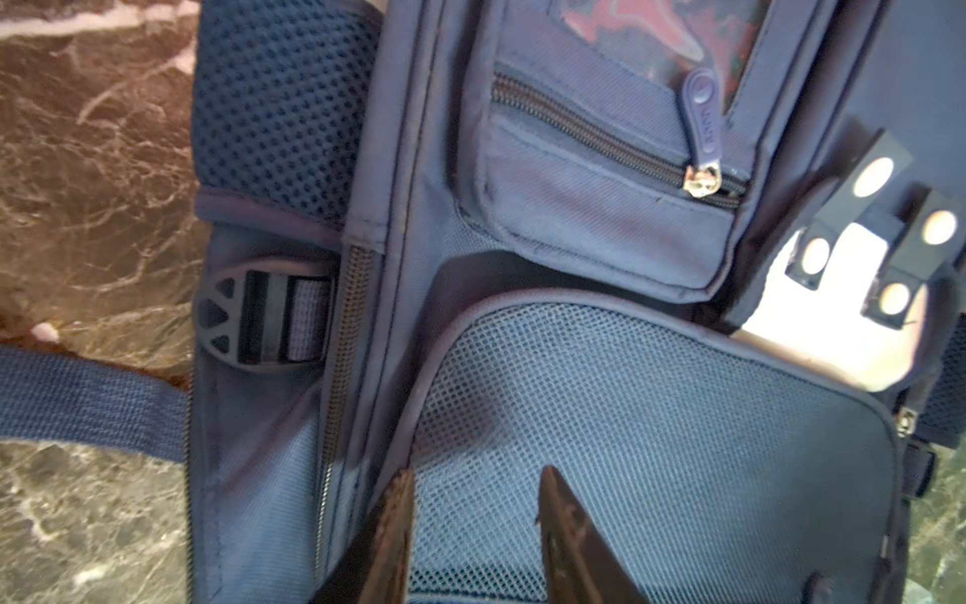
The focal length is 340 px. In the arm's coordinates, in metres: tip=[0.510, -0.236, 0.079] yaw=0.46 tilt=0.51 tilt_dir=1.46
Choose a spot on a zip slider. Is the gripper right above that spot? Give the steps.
Zip slider: pixel (699, 91)
Where the gripper would land: (471, 488)
Gap right in the picture ≈ 0.085 m
Gap up in the picture ≈ 0.115 m
Picture right, in the arm's axes = (cos(yaw), sin(yaw)) = (cos(0.46), sin(0.46)) = (0.896, 0.444)
Picture up, in the arm's axes = (-sin(yaw), cos(yaw)) = (-0.444, 0.896)
Move = gap right × picture right + gap up × picture up = 0.085 × (0.896, 0.444) + 0.115 × (-0.444, 0.896) = (0.025, 0.141) m
Target = tip + move = (0.510, -0.236) + (0.025, 0.141) = (0.535, -0.095) m
Length of the move = √(0.025² + 0.141²) = 0.143 m
Lined up (within 0.02 m)? 0.143 ≥ 0.02, so no
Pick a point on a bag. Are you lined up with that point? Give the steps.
Bag: pixel (504, 225)
Where the gripper would land: (471, 488)
Gap right in the picture ≈ 0.012 m
Gap up in the picture ≈ 0.069 m
Picture right, in the arm's axes = (cos(yaw), sin(yaw)) = (cos(0.46), sin(0.46)) = (0.896, 0.444)
Picture up, in the arm's axes = (-sin(yaw), cos(yaw)) = (-0.444, 0.896)
Move = gap right × picture right + gap up × picture up = 0.012 × (0.896, 0.444) + 0.069 × (-0.444, 0.896) = (-0.020, 0.067) m
Target = tip + move = (0.510, -0.236) + (-0.020, 0.067) = (0.490, -0.169) m
Length of the move = √((-0.020)² + 0.067²) = 0.070 m
Lined up (within 0.02 m)? 0.070 ≥ 0.02, so no
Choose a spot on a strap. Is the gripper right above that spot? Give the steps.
Strap: pixel (98, 403)
Where the gripper would land: (471, 488)
Gap right in the picture ≈ -0.115 m
Gap up in the picture ≈ 0.015 m
Picture right, in the arm's axes = (cos(yaw), sin(yaw)) = (cos(0.46), sin(0.46)) = (0.896, 0.444)
Picture up, in the arm's axes = (-sin(yaw), cos(yaw)) = (-0.444, 0.896)
Move = gap right × picture right + gap up × picture up = -0.115 × (0.896, 0.444) + 0.015 × (-0.444, 0.896) = (-0.110, -0.038) m
Target = tip + move = (0.510, -0.236) + (-0.110, -0.038) = (0.400, -0.274) m
Length of the move = √((-0.110)² + (-0.038)²) = 0.116 m
Lined up (within 0.02 m)? 0.116 ≥ 0.02, so no
